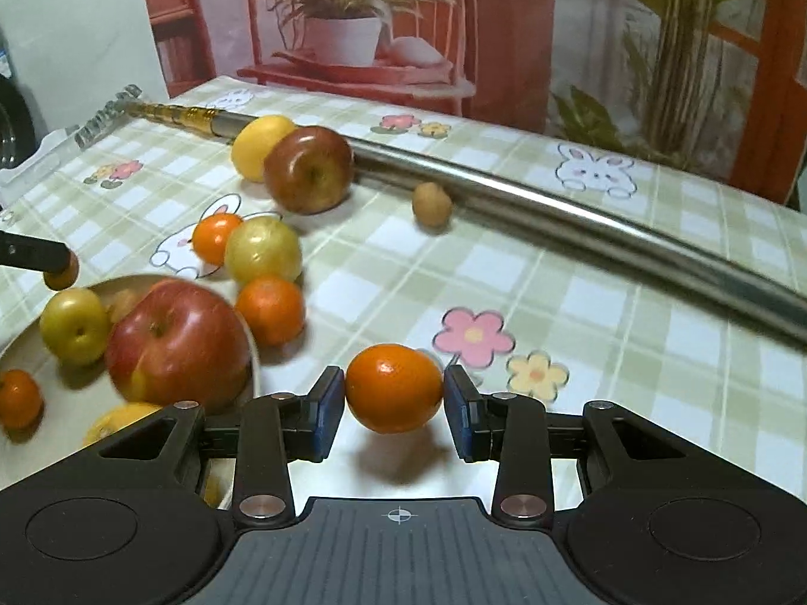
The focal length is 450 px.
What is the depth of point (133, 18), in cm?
106.0
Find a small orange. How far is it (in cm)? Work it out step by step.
Location: (392, 383)
Edge pixels: (393, 344), (393, 433)
Apparent size = 433 - 344 = 89 px
Real size ≈ 2.9 cm
Distance = focal length * real size / apparent size = 450 * 2.9 / 89 = 14.7 cm
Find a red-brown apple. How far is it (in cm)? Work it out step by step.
Location: (307, 172)
Edge pixels: (263, 170), (353, 170)
Apparent size = 353 - 263 = 90 px
Real size ≈ 6.3 cm
Distance = focal length * real size / apparent size = 450 * 6.3 / 90 = 31.5 cm
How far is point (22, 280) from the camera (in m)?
0.291
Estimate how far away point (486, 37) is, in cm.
54.9
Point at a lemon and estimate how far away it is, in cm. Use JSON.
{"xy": [254, 142], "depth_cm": 32.6}
